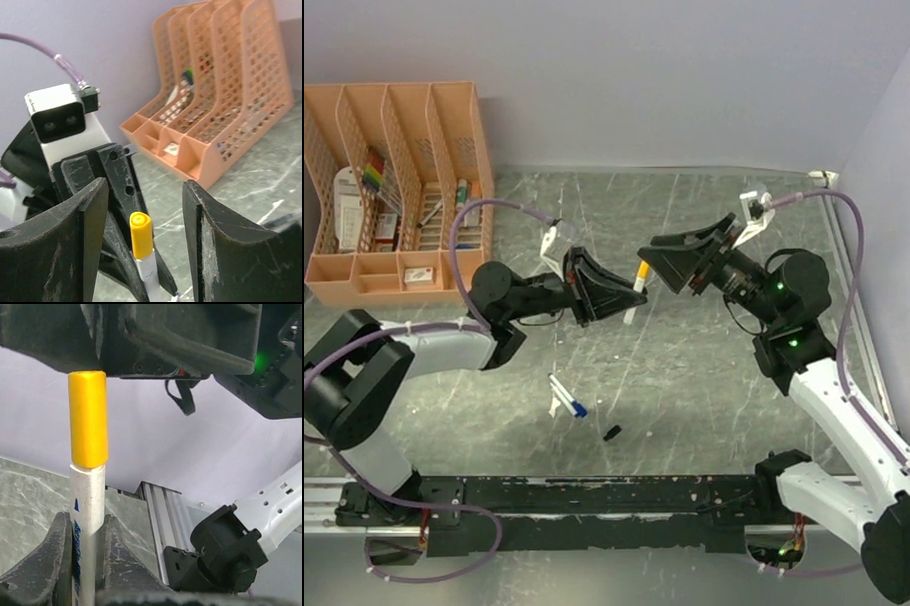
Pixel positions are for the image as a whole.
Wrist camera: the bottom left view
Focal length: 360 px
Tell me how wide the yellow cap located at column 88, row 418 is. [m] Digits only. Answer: 0.012
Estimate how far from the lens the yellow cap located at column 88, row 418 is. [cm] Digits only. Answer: 11.1
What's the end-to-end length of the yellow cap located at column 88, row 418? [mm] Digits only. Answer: 31
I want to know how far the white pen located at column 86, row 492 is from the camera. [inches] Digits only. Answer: 4.7
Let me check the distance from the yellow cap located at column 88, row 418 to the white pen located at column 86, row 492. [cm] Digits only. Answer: 2.5
